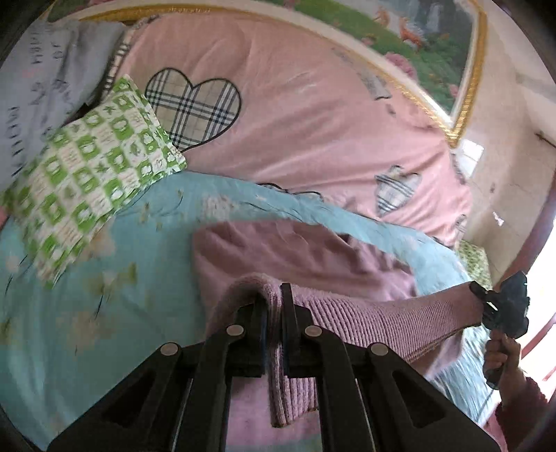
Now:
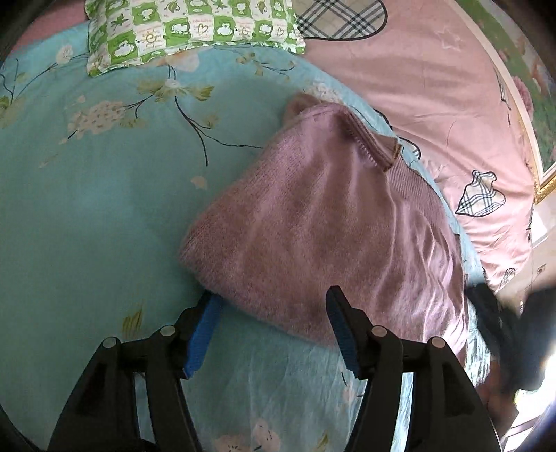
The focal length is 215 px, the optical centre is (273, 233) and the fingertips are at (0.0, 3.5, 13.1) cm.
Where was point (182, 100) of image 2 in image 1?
[123, 292]
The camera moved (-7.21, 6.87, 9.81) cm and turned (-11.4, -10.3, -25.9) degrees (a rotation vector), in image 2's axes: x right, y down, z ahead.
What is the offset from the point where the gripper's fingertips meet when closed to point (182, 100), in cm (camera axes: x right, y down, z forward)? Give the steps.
Same point in image 1: (123, 292)
Lens distortion: too large to triangulate
Depth ≈ 15.8 cm
Right of the camera ≈ -8.4 cm
Down from the camera ≈ -12.4 cm
From the fingertips = (right, down, depth) - fingertips = (-8.4, -12.4, 15.8) - (0.0, 3.5, 13.1) = (-8.4, -15.9, 2.7) cm
Between the fingers? no
